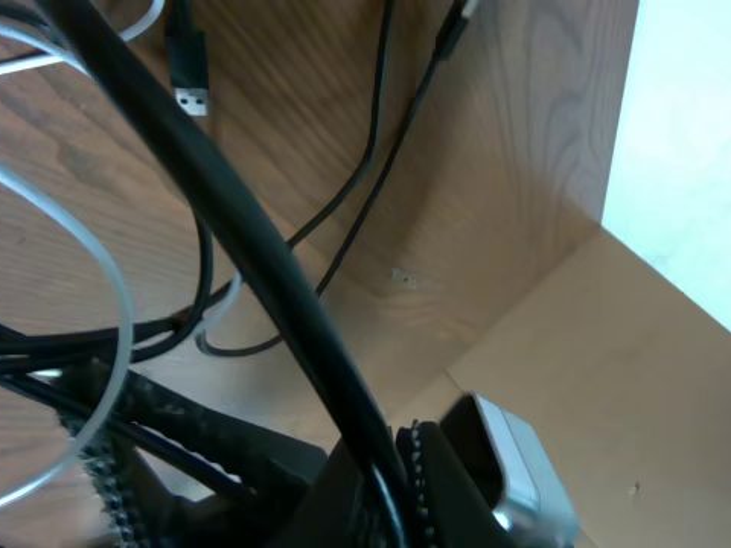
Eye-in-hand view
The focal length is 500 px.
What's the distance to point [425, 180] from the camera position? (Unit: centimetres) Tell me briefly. From the viewpoint of this photo, point [425, 180] is 38.7 cm away.
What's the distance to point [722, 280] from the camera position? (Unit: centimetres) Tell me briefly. From the viewpoint of this photo, point [722, 280] is 68.3 cm away.
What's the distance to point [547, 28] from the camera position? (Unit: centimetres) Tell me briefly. From the viewpoint of this photo, point [547, 28] is 33.8 cm away.
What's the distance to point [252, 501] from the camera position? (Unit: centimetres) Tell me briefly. From the viewpoint of this photo, point [252, 501] is 15.2 cm away.
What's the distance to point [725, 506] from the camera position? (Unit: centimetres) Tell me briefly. From the viewpoint of this photo, point [725, 506] is 73.4 cm away.
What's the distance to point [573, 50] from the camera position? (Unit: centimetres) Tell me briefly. From the viewpoint of this photo, point [573, 50] is 38.3 cm away.
